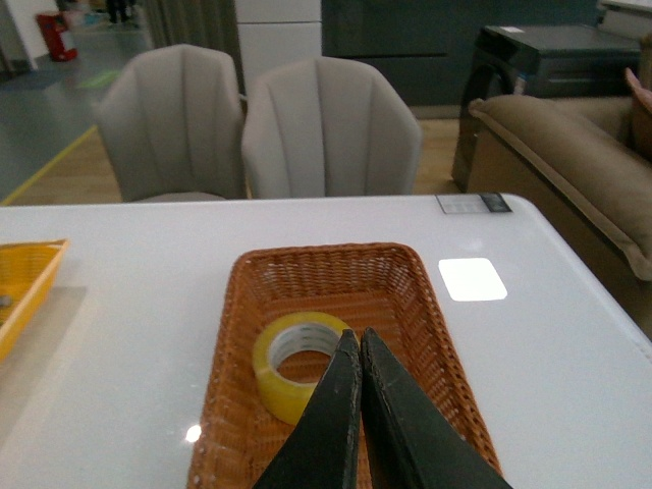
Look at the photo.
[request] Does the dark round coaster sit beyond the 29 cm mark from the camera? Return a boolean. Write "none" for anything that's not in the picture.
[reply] none
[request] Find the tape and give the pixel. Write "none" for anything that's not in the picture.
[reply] (x=290, y=361)
